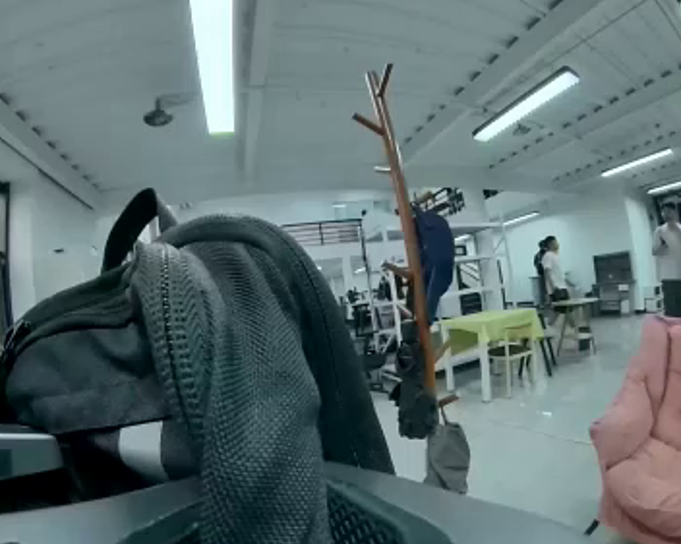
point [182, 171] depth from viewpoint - 3.04 metres
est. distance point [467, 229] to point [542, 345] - 1.85 metres
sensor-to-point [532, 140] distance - 3.61 metres
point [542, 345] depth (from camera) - 2.82 metres
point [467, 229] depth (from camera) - 4.04 metres
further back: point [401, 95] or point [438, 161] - point [438, 161]
